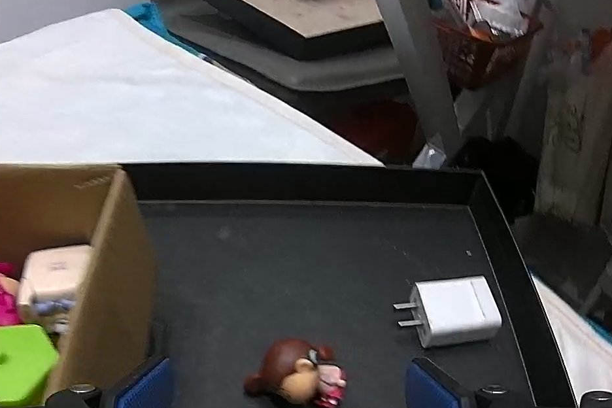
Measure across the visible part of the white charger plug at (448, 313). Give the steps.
True size ≈ 3.9 cm
Edges: (445, 279), (451, 346)
Size in the image = √((451 - 445)² + (346 - 279)²) = 67 px
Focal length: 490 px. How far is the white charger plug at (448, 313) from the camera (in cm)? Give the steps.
Distance from the camera = focal length × true size / size in the image = 490 × 3.9 / 67 = 28.5 cm
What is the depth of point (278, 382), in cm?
22.8
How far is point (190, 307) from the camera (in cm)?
28.5
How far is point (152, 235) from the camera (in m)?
0.323
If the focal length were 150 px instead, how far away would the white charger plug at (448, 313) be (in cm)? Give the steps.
Distance from the camera = focal length × true size / size in the image = 150 × 3.9 / 67 = 8.7 cm
